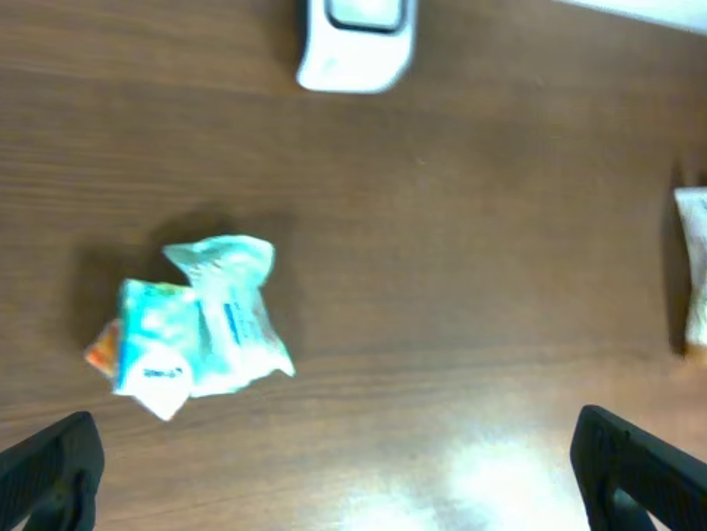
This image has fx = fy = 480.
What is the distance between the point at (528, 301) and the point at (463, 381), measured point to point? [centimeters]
11.4 cm

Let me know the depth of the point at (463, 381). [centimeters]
47.3 cm

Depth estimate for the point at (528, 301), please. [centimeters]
51.2 cm

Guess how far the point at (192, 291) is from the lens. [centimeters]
34.0 cm

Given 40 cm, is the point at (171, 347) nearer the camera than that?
Yes

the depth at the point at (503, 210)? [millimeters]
505 mm

